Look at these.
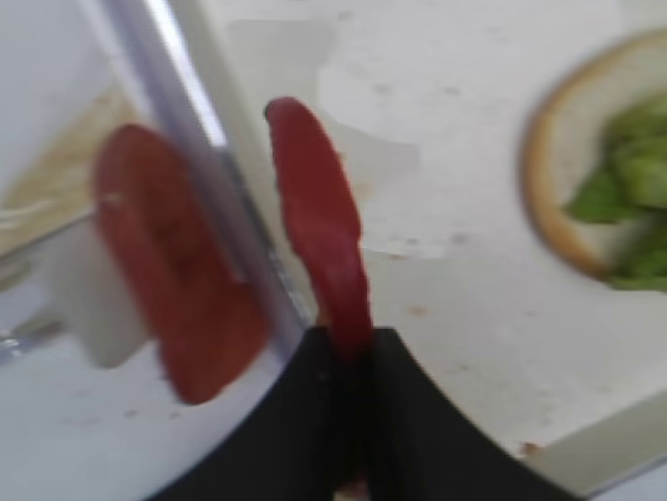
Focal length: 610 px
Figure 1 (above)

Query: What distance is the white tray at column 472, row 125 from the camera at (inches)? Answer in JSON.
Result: {"result_in": 8.2}
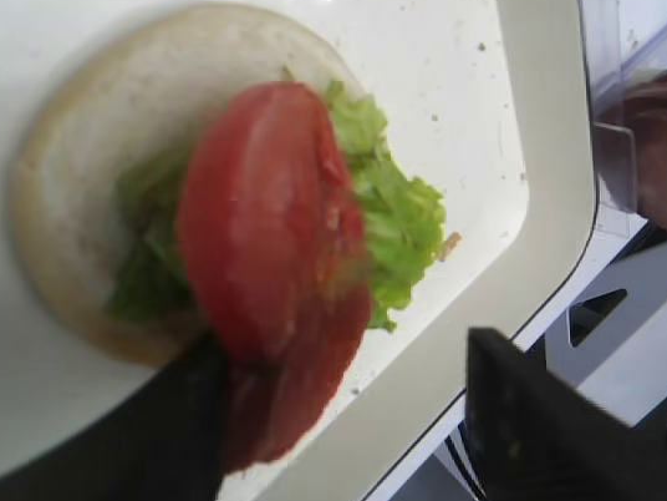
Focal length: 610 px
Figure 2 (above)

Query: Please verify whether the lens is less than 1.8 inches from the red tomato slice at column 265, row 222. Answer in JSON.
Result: {"result": false}
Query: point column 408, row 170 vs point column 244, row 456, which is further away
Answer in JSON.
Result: {"result": "point column 408, row 170"}
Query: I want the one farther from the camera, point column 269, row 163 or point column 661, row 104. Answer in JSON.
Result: {"result": "point column 661, row 104"}
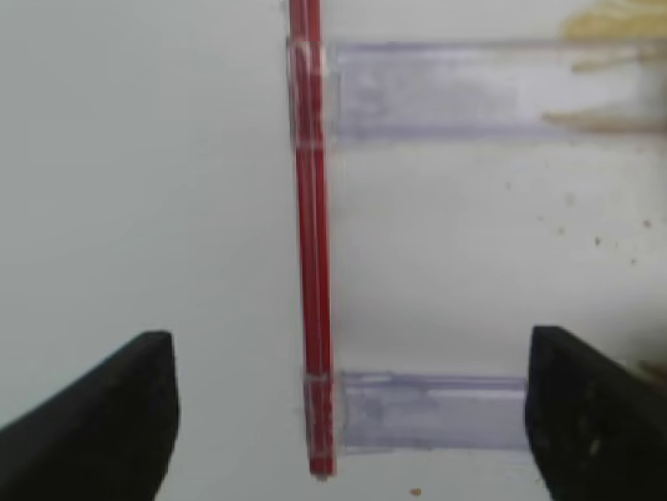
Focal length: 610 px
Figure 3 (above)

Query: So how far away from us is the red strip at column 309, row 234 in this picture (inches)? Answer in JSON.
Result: {"result_in": 9.3}
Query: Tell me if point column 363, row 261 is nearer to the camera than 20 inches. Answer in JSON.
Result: {"result": true}
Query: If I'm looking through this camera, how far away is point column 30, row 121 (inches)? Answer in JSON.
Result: {"result_in": 9.0}
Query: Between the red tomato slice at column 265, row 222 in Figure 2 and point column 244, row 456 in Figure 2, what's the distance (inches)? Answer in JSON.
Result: {"result_in": 1.9}
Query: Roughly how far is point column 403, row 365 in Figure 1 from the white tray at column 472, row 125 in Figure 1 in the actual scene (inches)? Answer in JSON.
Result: {"result_in": 5.2}
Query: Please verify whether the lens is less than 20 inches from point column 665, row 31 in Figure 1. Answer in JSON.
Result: {"result": true}
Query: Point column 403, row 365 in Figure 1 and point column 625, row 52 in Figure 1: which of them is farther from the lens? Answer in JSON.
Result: {"result": "point column 625, row 52 in Figure 1"}
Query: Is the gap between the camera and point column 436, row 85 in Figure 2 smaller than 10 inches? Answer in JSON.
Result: {"result": true}
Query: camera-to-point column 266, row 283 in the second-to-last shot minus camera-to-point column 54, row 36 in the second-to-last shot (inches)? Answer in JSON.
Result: {"result_in": -0.8}
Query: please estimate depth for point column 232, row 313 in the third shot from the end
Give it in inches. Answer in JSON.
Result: {"result_in": 7.6}
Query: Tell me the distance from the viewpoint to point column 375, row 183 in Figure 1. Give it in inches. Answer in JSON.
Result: {"result_in": 8.4}
